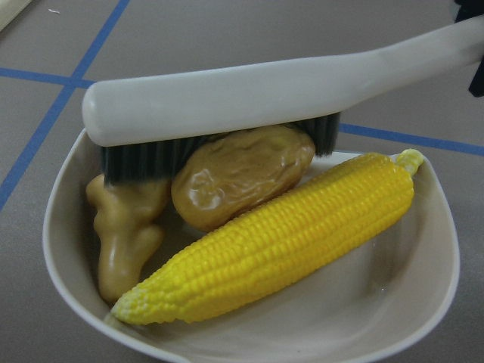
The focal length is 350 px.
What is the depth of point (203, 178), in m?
0.188
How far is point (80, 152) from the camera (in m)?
0.217
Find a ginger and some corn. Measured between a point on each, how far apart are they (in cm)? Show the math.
Ginger: pixel (128, 208), depth ~ 19.2 cm
Corn: pixel (291, 236), depth ~ 18.1 cm
Difference across the image ~ 8.8 cm
Depth difference = 19.2 - 18.1 = 1.1 cm
Total distance = sqrt(difference across the image**2 + depth difference**2) = sqrt(8.8**2 + 1.1**2) = 8.9 cm
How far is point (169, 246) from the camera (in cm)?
22.0
